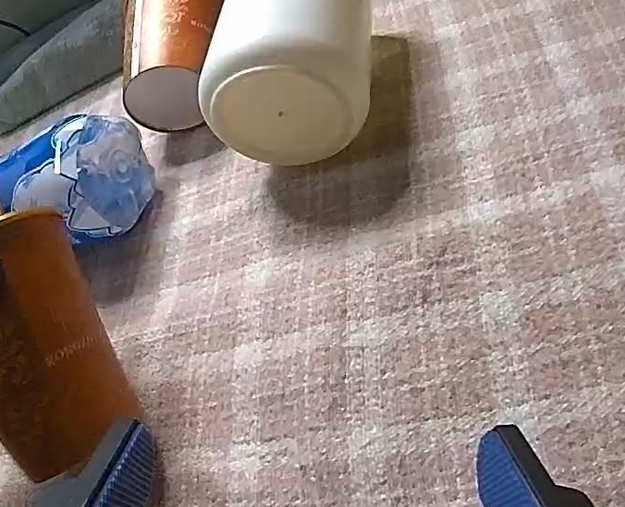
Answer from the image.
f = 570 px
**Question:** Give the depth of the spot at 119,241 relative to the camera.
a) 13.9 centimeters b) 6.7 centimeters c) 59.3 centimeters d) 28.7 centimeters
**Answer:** d

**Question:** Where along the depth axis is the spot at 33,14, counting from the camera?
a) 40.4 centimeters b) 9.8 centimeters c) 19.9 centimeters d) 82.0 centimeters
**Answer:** a

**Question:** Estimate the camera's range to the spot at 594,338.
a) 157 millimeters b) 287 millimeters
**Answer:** a

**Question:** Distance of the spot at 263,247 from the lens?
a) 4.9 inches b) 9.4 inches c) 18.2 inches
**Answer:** b

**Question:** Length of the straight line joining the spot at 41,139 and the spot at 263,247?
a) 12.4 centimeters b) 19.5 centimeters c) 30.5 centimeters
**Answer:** a

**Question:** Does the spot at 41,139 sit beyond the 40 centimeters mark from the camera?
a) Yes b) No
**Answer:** b

